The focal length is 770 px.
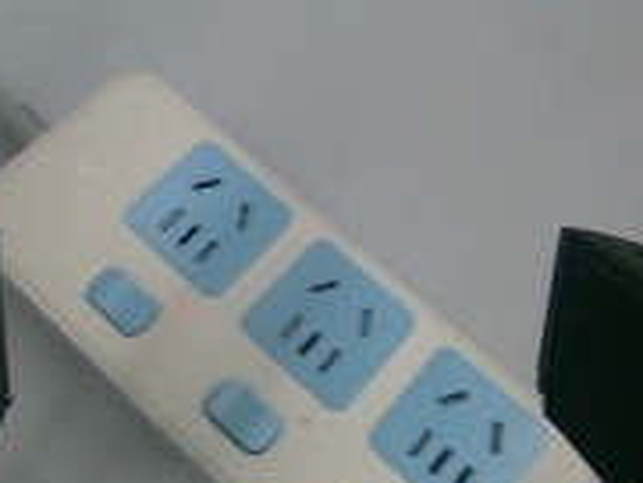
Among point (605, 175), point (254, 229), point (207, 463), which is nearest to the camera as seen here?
point (207, 463)

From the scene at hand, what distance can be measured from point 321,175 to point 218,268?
62mm

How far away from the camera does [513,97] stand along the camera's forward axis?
0.274 metres

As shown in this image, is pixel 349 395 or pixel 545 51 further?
pixel 545 51

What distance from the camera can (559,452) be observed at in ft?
0.661

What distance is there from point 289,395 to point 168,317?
0.036 meters

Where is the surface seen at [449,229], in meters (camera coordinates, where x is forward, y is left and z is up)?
(0.251, -0.039, 0.004)

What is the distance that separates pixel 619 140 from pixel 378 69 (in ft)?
0.277

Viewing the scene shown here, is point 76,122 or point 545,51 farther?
point 545,51

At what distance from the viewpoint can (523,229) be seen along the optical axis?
10.08 inches

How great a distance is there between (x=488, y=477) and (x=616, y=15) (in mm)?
184

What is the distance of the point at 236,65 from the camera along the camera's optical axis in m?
0.257

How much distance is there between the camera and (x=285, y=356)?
0.639 feet

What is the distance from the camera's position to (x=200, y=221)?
203mm

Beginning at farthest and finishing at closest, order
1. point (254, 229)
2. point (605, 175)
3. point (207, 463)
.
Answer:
point (605, 175)
point (254, 229)
point (207, 463)

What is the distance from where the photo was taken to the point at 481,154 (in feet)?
0.863

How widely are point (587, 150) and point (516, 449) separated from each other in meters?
0.116

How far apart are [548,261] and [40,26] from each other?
18.2 centimetres

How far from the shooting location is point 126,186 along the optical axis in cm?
20.2

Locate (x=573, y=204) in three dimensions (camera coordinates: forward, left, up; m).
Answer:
(0.263, -0.080, 0.012)

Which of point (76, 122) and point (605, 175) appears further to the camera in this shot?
point (605, 175)

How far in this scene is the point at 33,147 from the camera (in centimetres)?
20.2

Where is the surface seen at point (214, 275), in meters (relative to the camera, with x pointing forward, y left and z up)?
(0.198, 0.028, -0.009)
